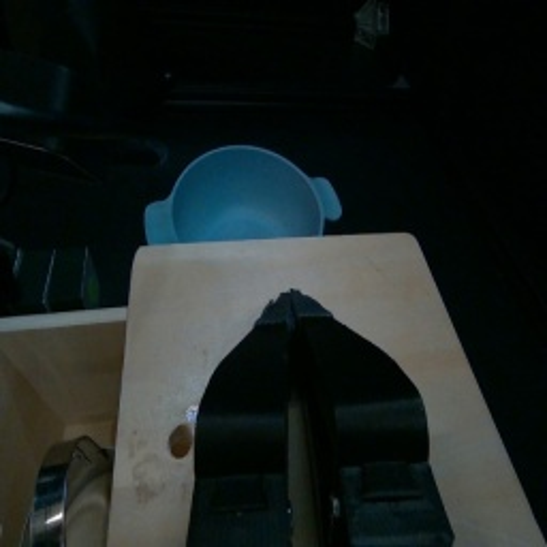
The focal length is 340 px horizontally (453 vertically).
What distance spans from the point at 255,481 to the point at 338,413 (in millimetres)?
21

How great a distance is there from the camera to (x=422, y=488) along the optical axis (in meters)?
0.068

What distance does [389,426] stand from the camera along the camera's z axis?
71 millimetres

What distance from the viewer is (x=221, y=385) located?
0.081 m

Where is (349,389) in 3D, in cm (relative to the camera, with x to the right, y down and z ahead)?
(1.8, 2.0, 7.8)

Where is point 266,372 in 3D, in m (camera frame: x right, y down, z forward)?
(-0.001, 0.019, 0.086)

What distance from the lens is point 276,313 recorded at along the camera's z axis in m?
0.121

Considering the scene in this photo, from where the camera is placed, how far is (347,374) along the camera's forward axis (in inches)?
3.26

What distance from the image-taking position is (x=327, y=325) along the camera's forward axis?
108 mm

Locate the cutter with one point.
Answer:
(60,505)

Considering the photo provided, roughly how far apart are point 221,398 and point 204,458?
0.034 ft

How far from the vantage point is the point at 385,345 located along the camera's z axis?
0.143m

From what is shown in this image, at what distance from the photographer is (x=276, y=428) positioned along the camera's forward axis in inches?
2.79

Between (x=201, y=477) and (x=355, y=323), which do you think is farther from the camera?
(x=355, y=323)

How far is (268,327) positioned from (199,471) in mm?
45

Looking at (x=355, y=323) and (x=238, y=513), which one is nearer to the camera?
(x=238, y=513)
